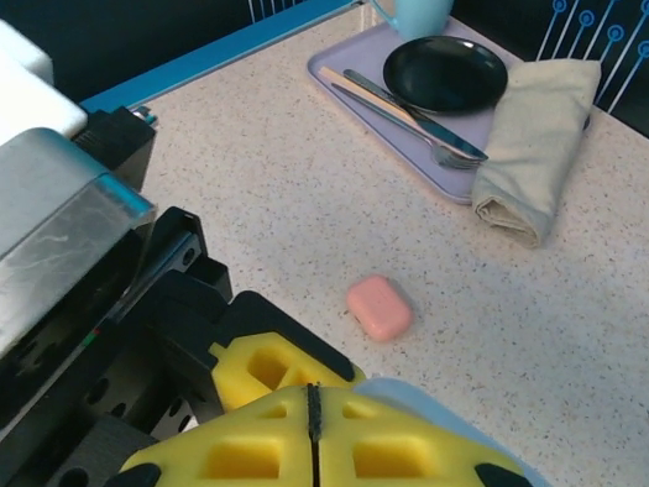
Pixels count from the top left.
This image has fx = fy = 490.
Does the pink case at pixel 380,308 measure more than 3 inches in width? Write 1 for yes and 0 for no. 0
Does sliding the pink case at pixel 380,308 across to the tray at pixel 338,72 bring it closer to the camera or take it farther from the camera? Farther
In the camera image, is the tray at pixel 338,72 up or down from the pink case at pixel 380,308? Up
